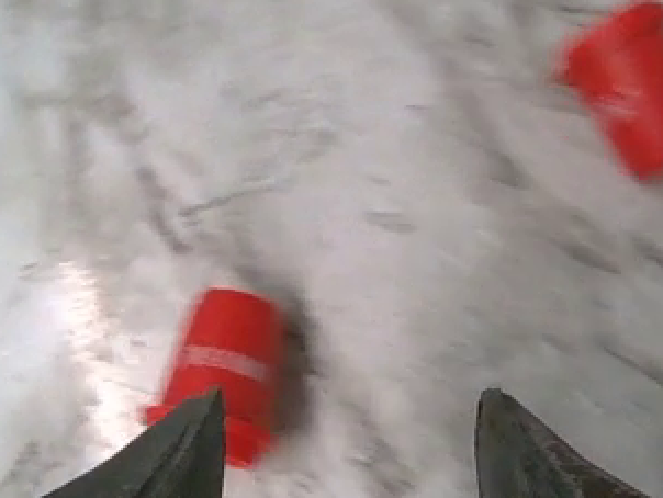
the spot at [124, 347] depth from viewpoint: 0.257 m
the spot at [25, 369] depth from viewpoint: 0.260 m
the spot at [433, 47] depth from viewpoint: 0.267 m
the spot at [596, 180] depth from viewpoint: 0.249 m
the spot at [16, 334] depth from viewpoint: 0.263 m
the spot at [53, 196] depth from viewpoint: 0.272 m
